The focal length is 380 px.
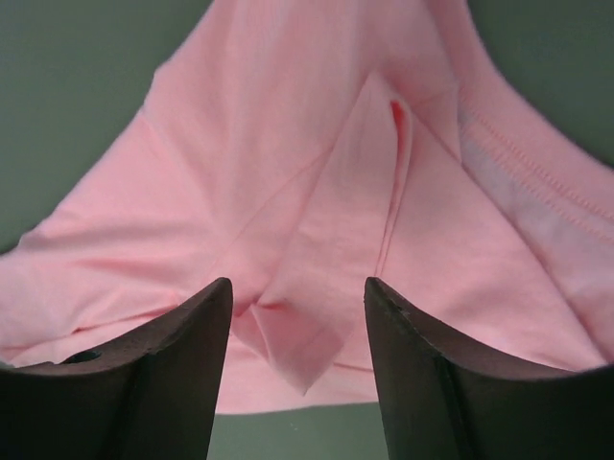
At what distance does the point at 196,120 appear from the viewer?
0.634ft

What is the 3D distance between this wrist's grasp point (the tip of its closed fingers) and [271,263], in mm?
64

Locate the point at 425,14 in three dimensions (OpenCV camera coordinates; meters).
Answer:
(0.042, -0.078, 0.133)

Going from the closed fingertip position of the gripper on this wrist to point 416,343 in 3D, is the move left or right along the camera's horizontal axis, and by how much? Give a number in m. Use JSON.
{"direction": "right", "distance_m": 0.029}

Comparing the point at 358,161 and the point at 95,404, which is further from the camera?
the point at 358,161

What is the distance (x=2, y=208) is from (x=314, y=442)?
12.97 inches

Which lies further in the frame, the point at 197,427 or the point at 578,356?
the point at 578,356

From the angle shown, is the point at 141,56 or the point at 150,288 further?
the point at 150,288

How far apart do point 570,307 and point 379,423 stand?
148 millimetres

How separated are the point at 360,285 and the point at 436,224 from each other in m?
0.049

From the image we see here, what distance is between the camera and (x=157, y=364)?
7.2 centimetres

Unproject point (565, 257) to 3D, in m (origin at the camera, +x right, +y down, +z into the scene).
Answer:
(0.106, 0.010, 0.152)

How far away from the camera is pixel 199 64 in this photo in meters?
0.178

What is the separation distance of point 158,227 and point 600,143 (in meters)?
0.231

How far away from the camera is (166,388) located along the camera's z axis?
77 mm

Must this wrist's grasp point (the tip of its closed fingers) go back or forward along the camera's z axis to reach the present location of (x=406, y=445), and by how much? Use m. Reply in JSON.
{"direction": "back", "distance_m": 0.058}

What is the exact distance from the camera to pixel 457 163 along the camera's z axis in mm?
151

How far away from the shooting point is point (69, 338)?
0.370 m

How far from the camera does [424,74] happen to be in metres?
0.142

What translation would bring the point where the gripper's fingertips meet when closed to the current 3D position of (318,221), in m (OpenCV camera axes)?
(0.010, -0.026, 0.035)

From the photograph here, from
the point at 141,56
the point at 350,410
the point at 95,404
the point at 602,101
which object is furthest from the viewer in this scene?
the point at 350,410

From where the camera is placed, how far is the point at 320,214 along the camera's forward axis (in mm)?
181

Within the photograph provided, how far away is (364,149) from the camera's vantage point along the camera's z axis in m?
0.161

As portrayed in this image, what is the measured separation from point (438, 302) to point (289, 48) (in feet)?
0.442

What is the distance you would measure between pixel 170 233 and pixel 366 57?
162 mm

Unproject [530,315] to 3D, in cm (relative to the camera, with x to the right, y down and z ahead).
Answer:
(9.8, 3.6, 16.3)

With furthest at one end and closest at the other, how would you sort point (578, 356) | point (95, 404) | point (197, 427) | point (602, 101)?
1. point (578, 356)
2. point (602, 101)
3. point (197, 427)
4. point (95, 404)
